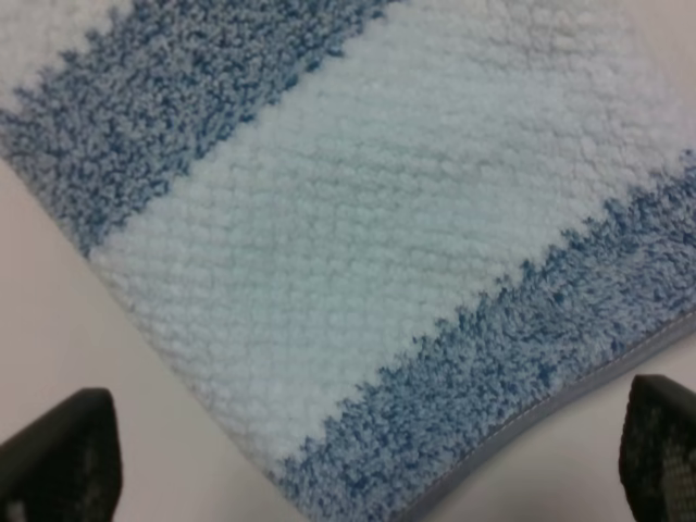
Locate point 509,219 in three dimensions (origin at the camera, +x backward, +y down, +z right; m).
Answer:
(-0.208, -0.014, 0.050)

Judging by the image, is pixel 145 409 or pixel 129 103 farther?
pixel 145 409

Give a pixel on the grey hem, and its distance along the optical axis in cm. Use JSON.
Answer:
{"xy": [544, 419], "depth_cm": 22.6}

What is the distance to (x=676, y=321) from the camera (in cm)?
21.6

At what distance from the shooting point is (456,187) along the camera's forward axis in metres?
0.205

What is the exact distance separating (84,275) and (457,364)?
0.128 metres

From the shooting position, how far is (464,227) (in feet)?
0.680

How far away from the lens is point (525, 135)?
20.4 centimetres

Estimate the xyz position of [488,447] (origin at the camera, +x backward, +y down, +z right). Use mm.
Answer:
(-219, 61, 45)

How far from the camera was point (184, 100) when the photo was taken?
19.6 centimetres

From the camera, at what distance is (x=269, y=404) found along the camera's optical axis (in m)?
0.211

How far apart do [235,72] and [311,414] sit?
4.26 inches

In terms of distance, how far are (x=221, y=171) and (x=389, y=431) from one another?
0.097 m

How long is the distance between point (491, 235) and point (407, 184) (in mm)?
31

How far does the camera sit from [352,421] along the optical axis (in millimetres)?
212

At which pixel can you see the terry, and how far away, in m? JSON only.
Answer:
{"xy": [382, 239], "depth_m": 0.207}

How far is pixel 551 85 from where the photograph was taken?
0.202 meters

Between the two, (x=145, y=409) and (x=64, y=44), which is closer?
(x=64, y=44)
